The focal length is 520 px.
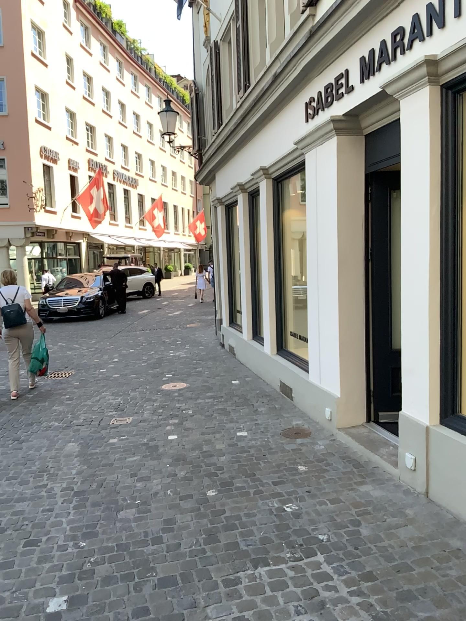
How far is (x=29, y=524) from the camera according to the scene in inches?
128

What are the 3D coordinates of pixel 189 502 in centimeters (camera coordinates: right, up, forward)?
(-29, -127, 338)

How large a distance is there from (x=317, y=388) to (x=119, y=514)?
2.26 m

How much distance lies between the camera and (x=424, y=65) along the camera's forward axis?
10.0 ft

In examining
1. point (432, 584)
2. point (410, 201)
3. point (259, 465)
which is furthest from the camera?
point (259, 465)

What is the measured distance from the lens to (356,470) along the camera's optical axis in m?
3.71

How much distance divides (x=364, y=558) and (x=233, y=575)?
68 centimetres

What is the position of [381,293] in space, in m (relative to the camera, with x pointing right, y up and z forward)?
(1.28, 0.13, 4.51)

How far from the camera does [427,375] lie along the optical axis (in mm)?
3195

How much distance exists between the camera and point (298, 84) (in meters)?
4.86

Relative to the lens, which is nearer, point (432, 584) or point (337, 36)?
point (432, 584)

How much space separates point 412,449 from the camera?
340 cm

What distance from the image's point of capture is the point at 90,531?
3107 mm

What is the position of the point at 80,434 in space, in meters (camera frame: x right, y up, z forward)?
(-1.46, -1.19, 4.92)

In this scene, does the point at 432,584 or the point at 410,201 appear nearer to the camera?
the point at 432,584

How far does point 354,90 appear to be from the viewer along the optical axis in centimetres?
385

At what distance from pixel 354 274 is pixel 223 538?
2.43 metres

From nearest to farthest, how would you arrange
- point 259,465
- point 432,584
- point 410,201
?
point 432,584
point 410,201
point 259,465

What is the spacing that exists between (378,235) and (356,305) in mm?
645

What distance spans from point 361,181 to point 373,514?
2.61 metres

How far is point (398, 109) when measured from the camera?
3455mm

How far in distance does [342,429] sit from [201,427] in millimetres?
1307
